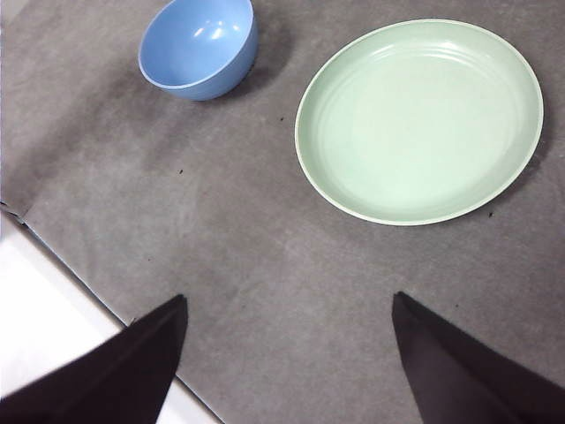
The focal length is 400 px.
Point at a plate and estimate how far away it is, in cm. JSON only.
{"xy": [419, 119], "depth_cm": 36.1}
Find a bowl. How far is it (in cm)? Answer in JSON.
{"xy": [200, 46], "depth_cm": 48.2}
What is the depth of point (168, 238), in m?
0.403
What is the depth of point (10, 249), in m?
0.469
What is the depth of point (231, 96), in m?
0.448
